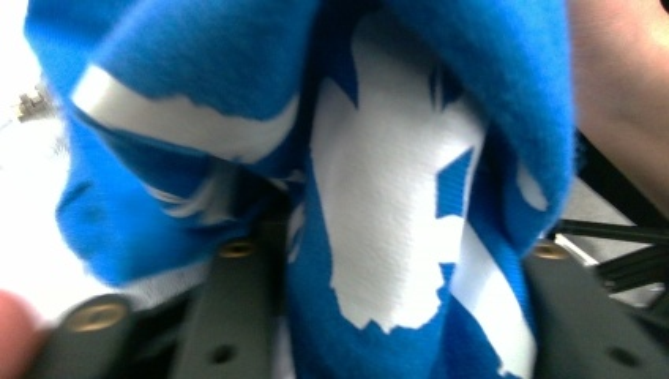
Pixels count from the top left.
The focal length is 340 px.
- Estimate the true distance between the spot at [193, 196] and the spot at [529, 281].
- about 6.9 cm
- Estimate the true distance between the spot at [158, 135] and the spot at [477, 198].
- about 5.4 cm
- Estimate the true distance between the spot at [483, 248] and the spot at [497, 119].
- about 2.5 cm
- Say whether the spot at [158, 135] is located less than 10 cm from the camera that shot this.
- yes
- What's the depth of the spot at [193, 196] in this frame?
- about 6.9 cm
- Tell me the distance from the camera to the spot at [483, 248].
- about 6.1 cm
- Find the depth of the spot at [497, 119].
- about 4.8 cm
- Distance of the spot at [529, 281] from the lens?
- about 6.6 cm
